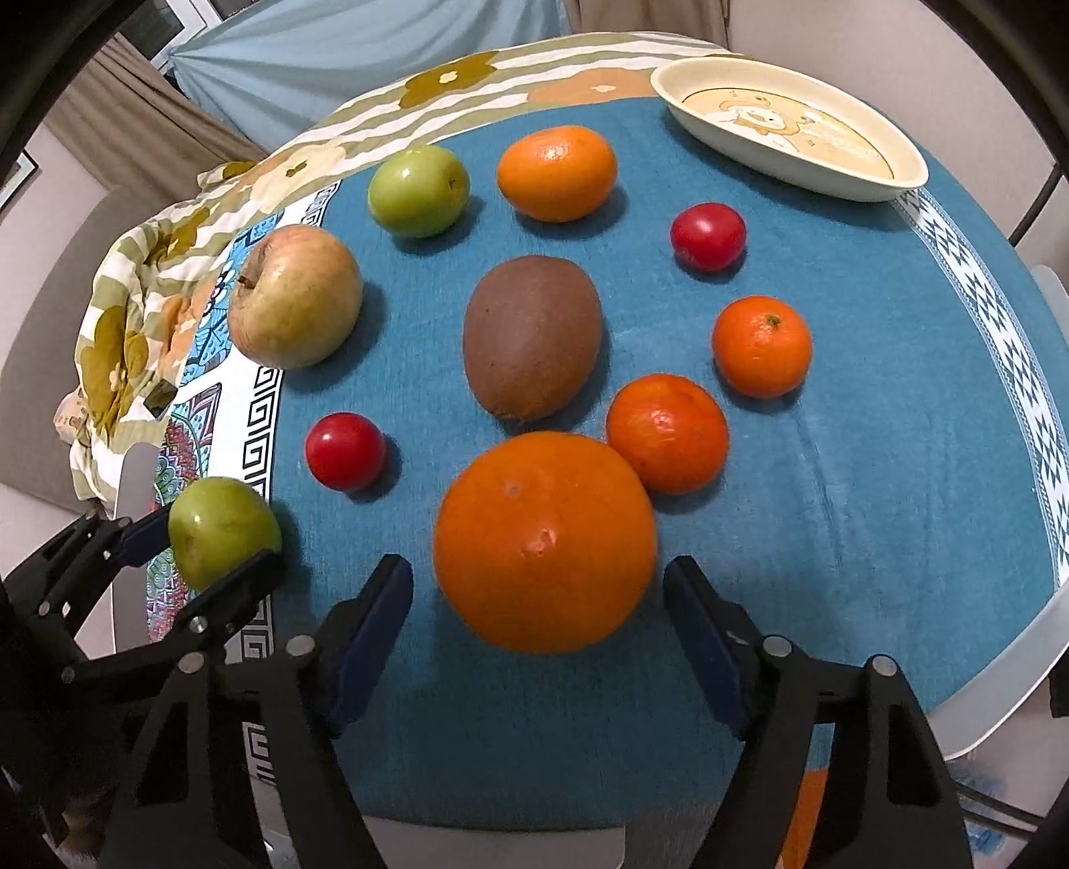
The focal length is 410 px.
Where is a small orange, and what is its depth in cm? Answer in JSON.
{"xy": [669, 430], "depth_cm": 10.5}
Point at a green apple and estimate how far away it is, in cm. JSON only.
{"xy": [417, 194], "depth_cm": 16.3}
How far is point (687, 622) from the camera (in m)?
0.09
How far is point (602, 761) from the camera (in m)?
0.10
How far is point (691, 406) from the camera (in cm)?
10.8
